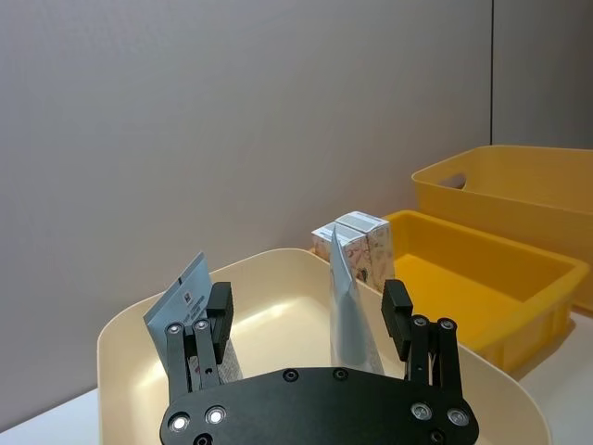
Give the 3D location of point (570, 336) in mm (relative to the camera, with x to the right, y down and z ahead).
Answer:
(269, 111, 354)

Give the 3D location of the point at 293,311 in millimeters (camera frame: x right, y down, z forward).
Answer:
(-3, 112, 466)

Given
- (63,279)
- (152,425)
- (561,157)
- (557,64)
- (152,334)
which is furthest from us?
(557,64)

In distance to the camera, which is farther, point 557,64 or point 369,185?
point 557,64

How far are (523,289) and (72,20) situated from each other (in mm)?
520

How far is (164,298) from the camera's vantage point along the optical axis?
0.715 ft

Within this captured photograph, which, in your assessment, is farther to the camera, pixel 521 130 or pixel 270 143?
pixel 521 130

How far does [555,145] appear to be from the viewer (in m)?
0.72

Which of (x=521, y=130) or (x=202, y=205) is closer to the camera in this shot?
(x=202, y=205)

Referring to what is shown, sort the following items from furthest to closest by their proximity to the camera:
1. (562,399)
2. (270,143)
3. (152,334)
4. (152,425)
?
(270,143) → (152,425) → (562,399) → (152,334)

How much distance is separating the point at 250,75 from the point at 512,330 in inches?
13.96

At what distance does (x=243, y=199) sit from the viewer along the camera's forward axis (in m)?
0.44

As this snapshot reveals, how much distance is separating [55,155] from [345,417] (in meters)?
0.35

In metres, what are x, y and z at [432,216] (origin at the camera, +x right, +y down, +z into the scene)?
(0.190, -0.011, 0.505)

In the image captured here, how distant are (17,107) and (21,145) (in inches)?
1.28

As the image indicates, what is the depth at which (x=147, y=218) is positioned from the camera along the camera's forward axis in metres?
0.39

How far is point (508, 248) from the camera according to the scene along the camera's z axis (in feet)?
1.31

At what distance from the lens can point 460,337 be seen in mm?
380

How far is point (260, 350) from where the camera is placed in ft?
1.37

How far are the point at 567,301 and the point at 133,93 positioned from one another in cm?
46.1

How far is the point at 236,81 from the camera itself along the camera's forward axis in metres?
0.40

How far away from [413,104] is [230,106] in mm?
276

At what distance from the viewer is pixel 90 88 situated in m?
0.34
